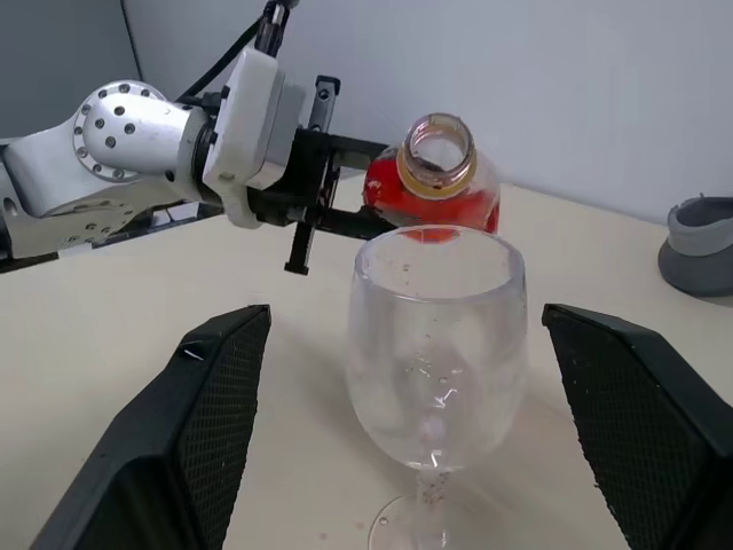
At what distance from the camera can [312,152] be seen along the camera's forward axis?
8.92 inches

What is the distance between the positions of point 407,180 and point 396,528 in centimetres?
18.5

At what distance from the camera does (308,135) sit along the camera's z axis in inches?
8.89

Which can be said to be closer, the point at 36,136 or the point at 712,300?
the point at 36,136

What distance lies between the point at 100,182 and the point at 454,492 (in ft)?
0.850

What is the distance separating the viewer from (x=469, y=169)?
192 mm

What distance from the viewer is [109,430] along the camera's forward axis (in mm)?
60

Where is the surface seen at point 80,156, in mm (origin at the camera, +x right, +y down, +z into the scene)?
(-148, -62, 231)

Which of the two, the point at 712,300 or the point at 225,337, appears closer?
the point at 225,337

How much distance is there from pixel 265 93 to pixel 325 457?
0.709 ft

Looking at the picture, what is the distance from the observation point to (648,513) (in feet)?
0.227

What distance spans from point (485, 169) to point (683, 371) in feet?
0.501

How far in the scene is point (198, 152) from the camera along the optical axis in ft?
0.754

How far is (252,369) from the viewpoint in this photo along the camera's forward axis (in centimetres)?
9.1

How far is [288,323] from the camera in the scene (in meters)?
0.412

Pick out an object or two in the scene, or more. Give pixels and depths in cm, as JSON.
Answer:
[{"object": "bottle", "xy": [433, 182], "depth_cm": 19.1}]

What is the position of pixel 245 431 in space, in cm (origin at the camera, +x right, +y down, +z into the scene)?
(-2.2, 3.0, 8.5)
